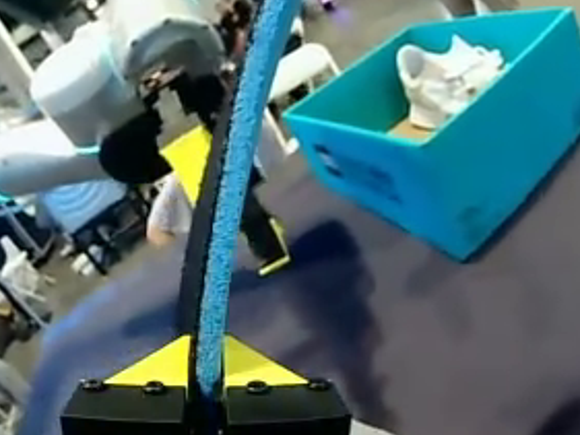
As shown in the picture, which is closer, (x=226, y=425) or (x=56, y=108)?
(x=226, y=425)

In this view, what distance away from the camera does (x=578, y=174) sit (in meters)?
0.404

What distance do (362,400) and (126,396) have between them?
31.2 cm

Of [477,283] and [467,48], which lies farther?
[467,48]

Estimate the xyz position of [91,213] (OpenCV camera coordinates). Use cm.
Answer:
(-150.6, -1.5, 308.1)

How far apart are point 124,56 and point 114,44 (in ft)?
0.106

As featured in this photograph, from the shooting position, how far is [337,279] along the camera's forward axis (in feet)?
1.673

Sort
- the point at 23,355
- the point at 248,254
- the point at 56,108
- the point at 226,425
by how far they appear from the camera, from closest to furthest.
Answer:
the point at 226,425 → the point at 56,108 → the point at 248,254 → the point at 23,355

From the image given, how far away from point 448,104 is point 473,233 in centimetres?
23.7

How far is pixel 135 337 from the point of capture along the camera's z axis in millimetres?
635

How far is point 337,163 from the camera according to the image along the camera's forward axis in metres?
0.587

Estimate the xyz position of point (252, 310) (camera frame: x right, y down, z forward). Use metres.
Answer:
(-0.045, 0.119, 0.546)

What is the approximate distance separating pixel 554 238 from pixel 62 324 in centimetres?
89.1

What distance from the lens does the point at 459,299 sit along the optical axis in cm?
38.4

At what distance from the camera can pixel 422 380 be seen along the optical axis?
0.336 metres

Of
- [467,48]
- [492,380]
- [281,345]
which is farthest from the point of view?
[467,48]

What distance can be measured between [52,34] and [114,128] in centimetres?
738.6

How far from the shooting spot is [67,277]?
3.774 metres

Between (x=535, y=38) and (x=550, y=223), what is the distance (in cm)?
25.6

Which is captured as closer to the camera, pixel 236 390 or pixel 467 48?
pixel 236 390

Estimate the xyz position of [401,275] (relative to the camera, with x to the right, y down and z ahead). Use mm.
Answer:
(121, 63, 458)

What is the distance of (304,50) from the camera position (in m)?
2.067

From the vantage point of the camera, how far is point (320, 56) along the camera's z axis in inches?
81.80
